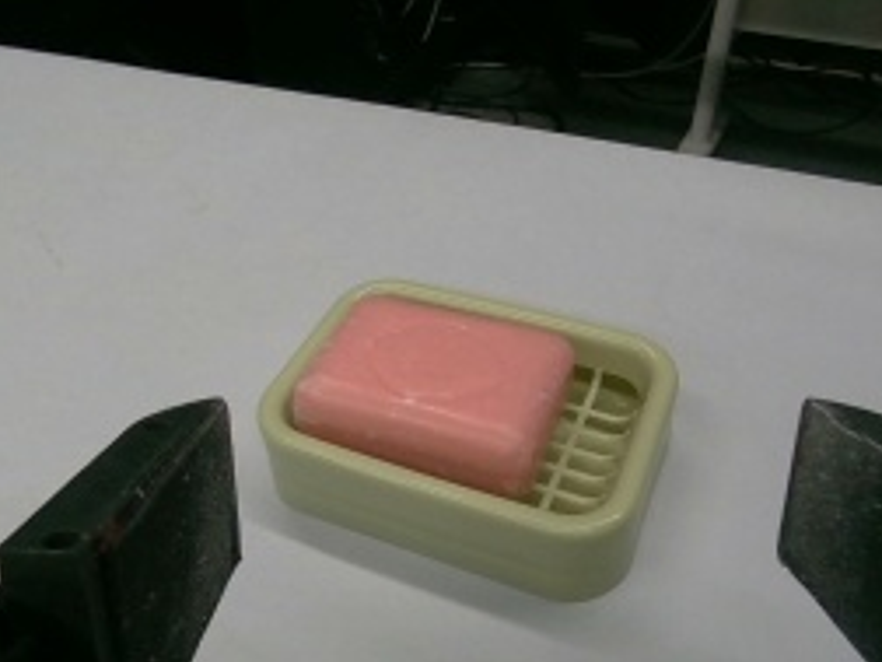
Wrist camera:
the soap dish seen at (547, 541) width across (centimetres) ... 12
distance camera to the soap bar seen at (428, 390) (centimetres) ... 22
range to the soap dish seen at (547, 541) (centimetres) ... 21
